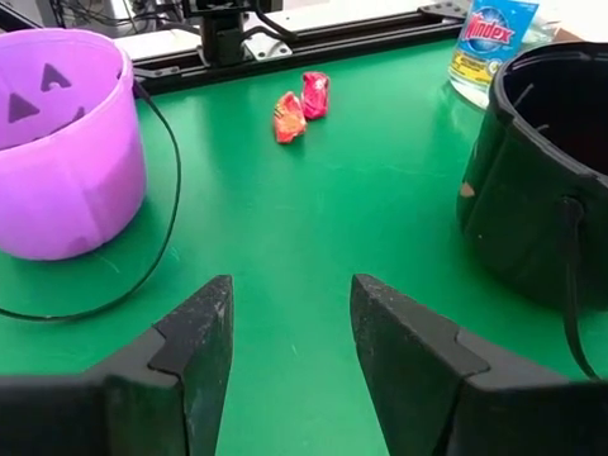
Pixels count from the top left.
Q1. Tell me whether the purple bucket at (5, 119) sits left of the fingers.
A: No
B: Yes
A1. B

Q2. Distance from the jaw tips to the purple bucket at (5, 119) along the approach axis?
A: 9 centimeters
B: 16 centimeters
C: 5 centimeters
D: 29 centimeters
A2. D

Q3. Tell the distance of the fingers tips to the black bucket at (560, 198).
A: 21 centimeters
B: 97 centimeters
C: 45 centimeters
A3. A

